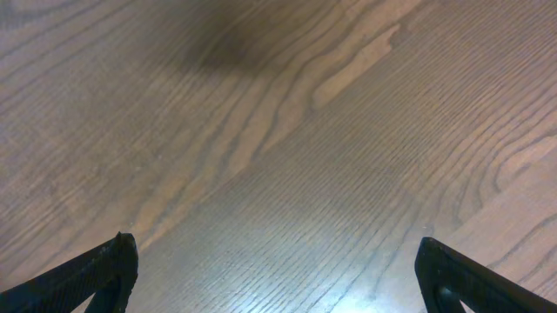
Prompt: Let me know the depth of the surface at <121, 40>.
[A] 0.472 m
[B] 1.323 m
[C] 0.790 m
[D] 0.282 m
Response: [D]

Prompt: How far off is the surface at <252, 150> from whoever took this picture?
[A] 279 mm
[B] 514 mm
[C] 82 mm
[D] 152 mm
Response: [A]

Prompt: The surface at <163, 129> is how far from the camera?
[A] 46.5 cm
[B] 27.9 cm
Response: [B]

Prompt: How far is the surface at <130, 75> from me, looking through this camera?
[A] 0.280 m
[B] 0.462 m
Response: [A]

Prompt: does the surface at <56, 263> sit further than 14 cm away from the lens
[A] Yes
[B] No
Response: [A]

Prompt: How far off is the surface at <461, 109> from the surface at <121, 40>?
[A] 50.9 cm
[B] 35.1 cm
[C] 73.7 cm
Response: [B]

